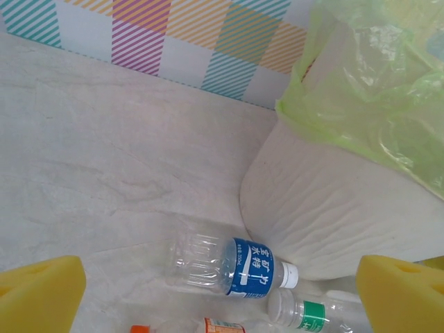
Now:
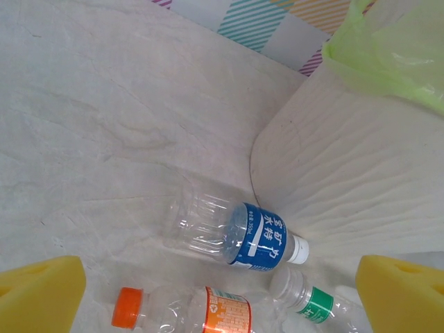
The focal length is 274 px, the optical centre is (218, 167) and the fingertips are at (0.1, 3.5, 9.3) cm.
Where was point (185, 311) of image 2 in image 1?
out of view
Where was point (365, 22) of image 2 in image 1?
[302, 85]
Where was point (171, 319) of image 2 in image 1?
out of view
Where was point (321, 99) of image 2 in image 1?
[283, 144]
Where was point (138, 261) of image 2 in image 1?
[145, 301]
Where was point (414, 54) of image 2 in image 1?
[332, 112]
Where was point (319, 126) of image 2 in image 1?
[284, 167]
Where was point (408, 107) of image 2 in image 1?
[340, 149]
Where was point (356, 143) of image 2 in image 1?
[312, 179]
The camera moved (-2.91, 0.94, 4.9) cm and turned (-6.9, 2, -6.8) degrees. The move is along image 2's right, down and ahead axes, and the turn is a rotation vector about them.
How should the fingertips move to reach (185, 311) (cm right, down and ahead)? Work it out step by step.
Match in image 1: out of view, so can't triangulate
Depth by eye ≈ 22.8 cm
Right of the camera = (x - centre x) × depth / focal length = (185 - 218) × 22.8 / 274 = -2.7 cm
Down from the camera = (y - centre y) × depth / focal length = (311 - 167) × 22.8 / 274 = 12.0 cm
Offset = (right, down, depth) - fingertips = (-2.7, 12.0, 22.8) - (0.1, 3.5, 9.3) = (-2.8, 8.5, 13.5) cm
Would closing now pinch that exact spot? no
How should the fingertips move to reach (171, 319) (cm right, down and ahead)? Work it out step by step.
Match in image 1: out of view, so can't triangulate
Depth by eye ≈ 22.2 cm
Right of the camera ≈ -3.8 cm
Down from the camera ≈ 12.5 cm
Offset = (right, down, depth) - fingertips = (-3.8, 12.5, 22.2) - (0.1, 3.5, 9.3) = (-3.9, 9.0, 12.9) cm
Would closing now pinch that exact spot? no
